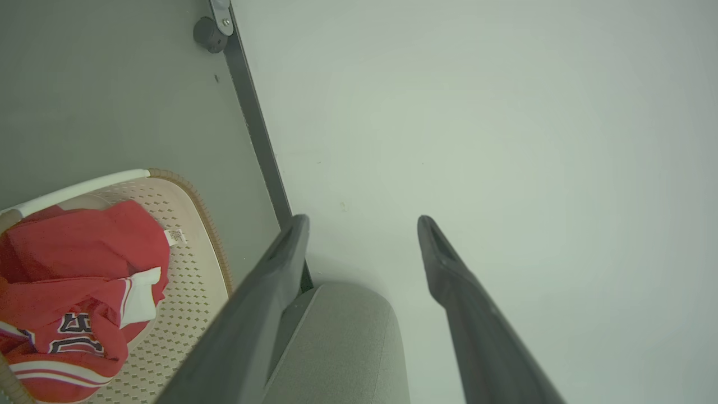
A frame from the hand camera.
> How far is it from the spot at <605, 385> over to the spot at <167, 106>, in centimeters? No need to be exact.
Roughly 133 cm in a straight line.
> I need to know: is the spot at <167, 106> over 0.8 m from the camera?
no
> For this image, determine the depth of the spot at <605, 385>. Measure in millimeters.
The camera is 778 mm from the spot at <605, 385>.
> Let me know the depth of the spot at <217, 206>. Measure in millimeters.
It's about 564 mm away.
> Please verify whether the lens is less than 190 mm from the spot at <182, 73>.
no
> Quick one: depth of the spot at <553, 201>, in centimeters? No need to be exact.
Looks like 57 cm.
